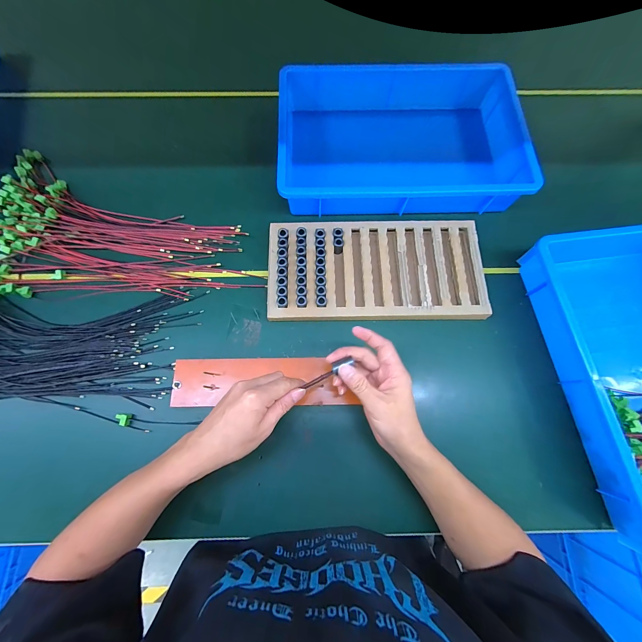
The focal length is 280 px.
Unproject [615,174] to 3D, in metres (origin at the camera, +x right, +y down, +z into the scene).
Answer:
(0.604, -0.300, 0.579)

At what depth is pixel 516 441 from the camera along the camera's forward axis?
426 millimetres

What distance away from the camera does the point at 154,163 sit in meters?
0.612

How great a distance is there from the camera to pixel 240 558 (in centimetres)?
30.6

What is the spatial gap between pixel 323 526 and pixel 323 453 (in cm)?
9.3

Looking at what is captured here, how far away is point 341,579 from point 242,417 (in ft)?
0.606

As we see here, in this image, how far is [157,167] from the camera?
61.1 centimetres

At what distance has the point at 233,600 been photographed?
0.237m

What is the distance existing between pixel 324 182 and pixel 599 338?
0.538 m

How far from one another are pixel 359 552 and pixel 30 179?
80.5 centimetres

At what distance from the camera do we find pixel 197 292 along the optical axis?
1.575 feet

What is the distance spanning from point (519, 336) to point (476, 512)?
10.90 inches

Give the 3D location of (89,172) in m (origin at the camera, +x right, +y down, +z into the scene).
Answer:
(-0.469, -0.301, 0.571)

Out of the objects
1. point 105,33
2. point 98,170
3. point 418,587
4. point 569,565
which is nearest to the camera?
point 418,587

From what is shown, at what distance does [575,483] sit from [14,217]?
0.989m

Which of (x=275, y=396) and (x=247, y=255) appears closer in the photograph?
(x=275, y=396)

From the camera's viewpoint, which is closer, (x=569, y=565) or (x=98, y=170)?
(x=98, y=170)

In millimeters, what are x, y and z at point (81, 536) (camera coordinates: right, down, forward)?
(-252, 227, 298)

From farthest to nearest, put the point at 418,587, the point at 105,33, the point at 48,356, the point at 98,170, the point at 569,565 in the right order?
the point at 569,565, the point at 105,33, the point at 98,170, the point at 48,356, the point at 418,587

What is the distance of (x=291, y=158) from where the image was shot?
1.805 ft

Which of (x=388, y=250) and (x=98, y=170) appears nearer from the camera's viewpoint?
(x=388, y=250)

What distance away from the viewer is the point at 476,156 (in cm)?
55.7

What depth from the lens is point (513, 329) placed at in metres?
0.462
